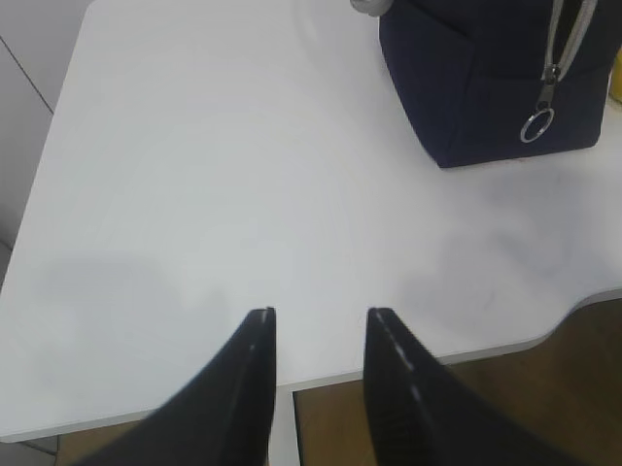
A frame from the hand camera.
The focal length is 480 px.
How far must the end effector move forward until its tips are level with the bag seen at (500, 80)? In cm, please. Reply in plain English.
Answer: The axial distance from the jaws to the bag seen at (500, 80) is 24.9cm.
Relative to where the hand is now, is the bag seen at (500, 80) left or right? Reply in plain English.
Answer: Compared with the jaws, the bag seen at (500, 80) is off to the right.
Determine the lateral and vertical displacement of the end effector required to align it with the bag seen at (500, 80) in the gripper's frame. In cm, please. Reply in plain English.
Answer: The sideways and vertical offset from the gripper's axis to the bag seen at (500, 80) is 12.8cm right and 4.2cm up.
